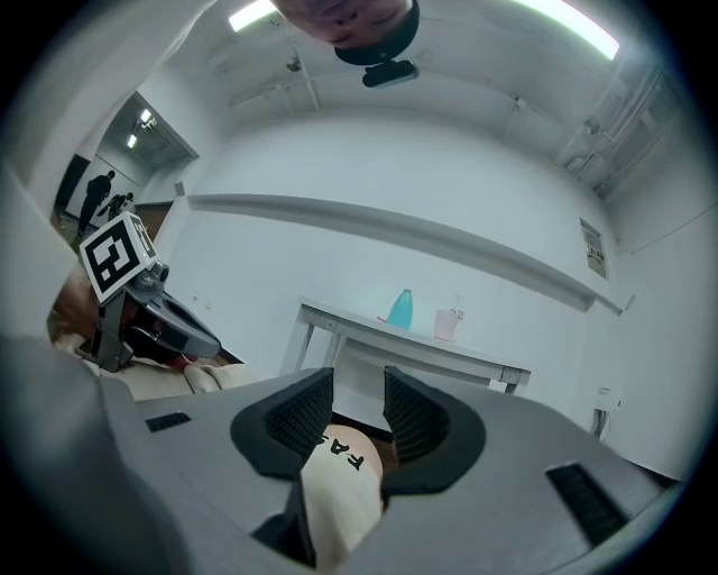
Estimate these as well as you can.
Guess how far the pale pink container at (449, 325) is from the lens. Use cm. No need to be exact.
53
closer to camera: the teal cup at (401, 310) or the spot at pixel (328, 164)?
teal cup at (401, 310)
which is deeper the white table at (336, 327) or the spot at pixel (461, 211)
spot at pixel (461, 211)
